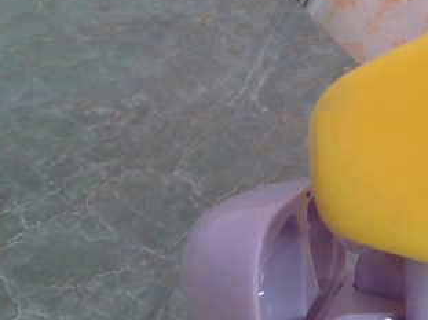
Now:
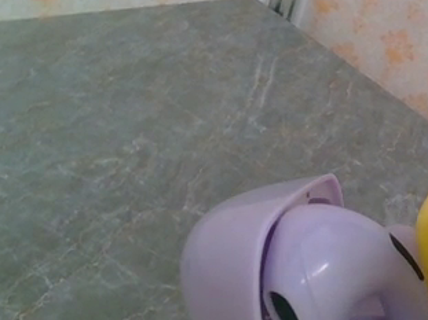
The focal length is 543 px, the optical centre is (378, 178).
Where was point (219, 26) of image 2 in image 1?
[235, 0]
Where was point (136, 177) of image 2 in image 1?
[131, 133]
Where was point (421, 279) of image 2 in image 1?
moved
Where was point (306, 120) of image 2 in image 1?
[308, 109]
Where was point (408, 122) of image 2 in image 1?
hidden
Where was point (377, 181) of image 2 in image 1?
hidden
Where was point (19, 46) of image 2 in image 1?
out of view
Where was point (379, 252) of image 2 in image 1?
moved
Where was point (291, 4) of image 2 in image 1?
out of view
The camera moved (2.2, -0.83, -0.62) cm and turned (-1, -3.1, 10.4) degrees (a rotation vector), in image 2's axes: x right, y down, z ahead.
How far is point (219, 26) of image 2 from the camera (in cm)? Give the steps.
In image 1: (235, 0)
Lens distortion: small
With the camera's turn undone = (235, 0) rotated by (1, 3.1, -10.4) degrees = (235, 18)
Shift in x = 235 - 219 = 16 px
Pixels from centre = 235 - 378 = -143 px
Depth = (focal length × move right - pixels from centre × move ahead) / shift = (543 × 2.2 - (-143) × (-0.62)) / 16 = (1194.6 - 88.66) / 16 = 1105.94 / 16 = 69.1 cm
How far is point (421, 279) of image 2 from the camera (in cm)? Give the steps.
In image 1: it moved, so can't triangulate
Depth by eye ≈ 7.2 cm
